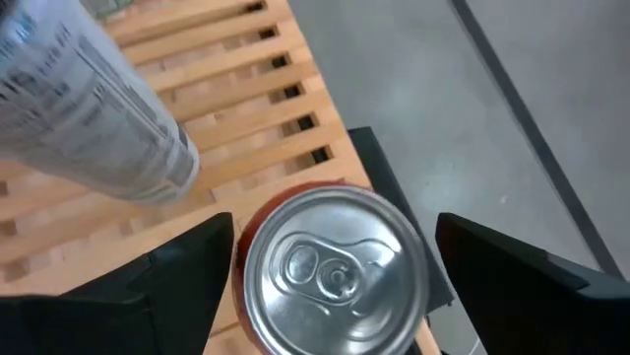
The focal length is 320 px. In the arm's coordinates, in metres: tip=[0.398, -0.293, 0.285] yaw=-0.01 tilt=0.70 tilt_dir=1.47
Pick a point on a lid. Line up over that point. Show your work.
Lid: at (334, 266)
Where the gripper would land: (344, 228)
Offset right in the image: about -0.009 m
Offset up in the image: about -0.015 m
Image right, in the arm's axes = (cos(yaw), sin(yaw)) = (cos(-0.01), sin(-0.01)) = (1.000, -0.010)
Image up, in the arm's axes = (-sin(yaw), cos(yaw)) = (0.010, 1.000)
Move = offset right * image right + offset up * image up = -0.009 * (1.000, -0.010) + (-0.015) * (0.010, 1.000) = (-0.009, -0.015) m
Goal = tip + move = (0.398, -0.293) + (-0.009, -0.015) = (0.389, -0.308) m
Length of the move = sqrt((-0.009)^2 + (-0.015)^2) = 0.017 m
Lined up already (within 0.02 m)? 0.017 < 0.02, so yes
